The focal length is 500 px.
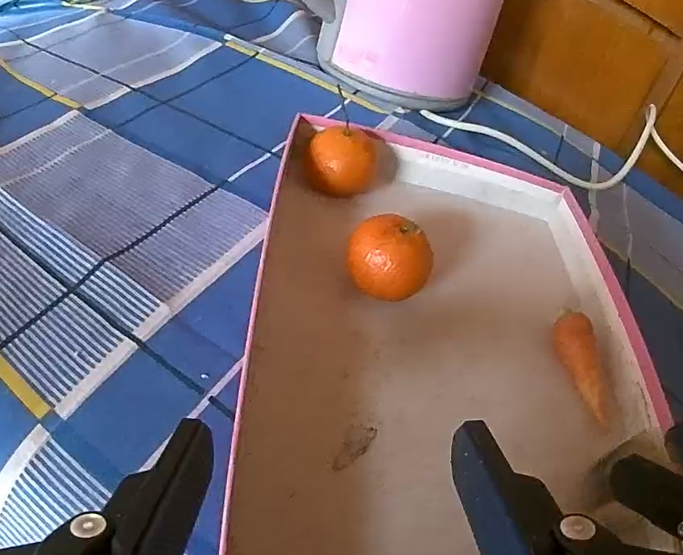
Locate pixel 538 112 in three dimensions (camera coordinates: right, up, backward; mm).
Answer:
(210, 177, -479)

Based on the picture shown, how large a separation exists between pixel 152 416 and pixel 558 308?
21.9 cm

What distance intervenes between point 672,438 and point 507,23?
478 millimetres

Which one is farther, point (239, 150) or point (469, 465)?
point (239, 150)

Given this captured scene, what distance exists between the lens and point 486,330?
0.236 metres

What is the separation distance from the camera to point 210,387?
180 millimetres

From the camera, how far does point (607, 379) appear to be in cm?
22.7

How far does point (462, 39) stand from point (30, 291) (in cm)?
35.4

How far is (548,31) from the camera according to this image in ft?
1.531

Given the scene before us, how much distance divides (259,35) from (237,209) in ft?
0.949

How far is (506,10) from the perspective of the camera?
47.6 centimetres

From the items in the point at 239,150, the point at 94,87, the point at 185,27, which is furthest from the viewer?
the point at 185,27

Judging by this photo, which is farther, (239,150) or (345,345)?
(239,150)

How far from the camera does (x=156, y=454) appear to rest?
154mm

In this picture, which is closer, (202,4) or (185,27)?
(185,27)

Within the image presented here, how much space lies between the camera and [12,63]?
0.329 m

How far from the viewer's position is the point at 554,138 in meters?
0.447

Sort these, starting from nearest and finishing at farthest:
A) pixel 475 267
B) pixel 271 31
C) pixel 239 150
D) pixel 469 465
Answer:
1. pixel 469 465
2. pixel 475 267
3. pixel 239 150
4. pixel 271 31

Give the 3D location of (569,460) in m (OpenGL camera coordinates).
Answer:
(0.103, -0.081, -0.194)

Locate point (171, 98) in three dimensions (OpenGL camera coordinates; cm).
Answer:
(-12.2, 13.1, -32.8)

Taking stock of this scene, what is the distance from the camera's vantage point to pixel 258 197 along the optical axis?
0.885 feet

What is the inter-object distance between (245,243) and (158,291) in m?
0.053

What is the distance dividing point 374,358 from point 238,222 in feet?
0.331
